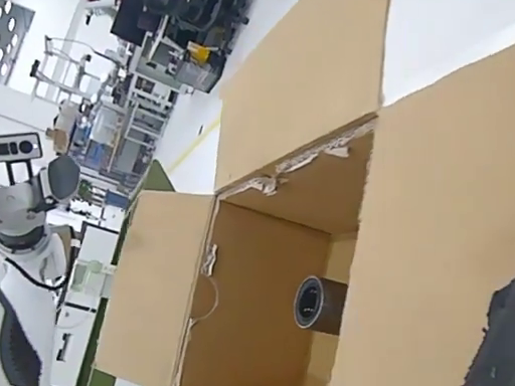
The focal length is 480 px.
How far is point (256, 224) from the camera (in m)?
0.548
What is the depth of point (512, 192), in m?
0.161
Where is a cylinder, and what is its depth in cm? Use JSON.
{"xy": [318, 300], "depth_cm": 43.8}
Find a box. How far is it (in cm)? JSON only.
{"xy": [314, 189], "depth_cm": 41.4}
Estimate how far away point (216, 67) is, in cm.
395.6
